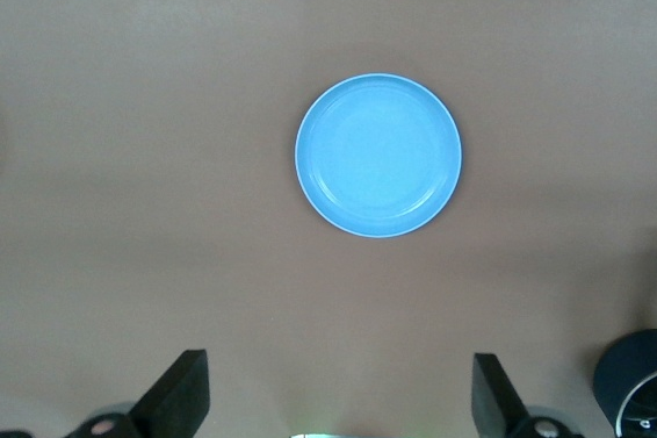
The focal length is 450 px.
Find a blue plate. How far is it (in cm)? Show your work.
Location: (377, 158)
Edges: (320, 97), (436, 213)
Apparent size = √((436 - 320)² + (213 - 97)²) = 164 px
Real size ≈ 20.0 cm
Distance = focal length × real size / apparent size = 450 × 20.0 / 164 = 54.9 cm
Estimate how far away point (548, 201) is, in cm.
57.4
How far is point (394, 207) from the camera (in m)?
0.574
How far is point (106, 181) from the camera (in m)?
0.583
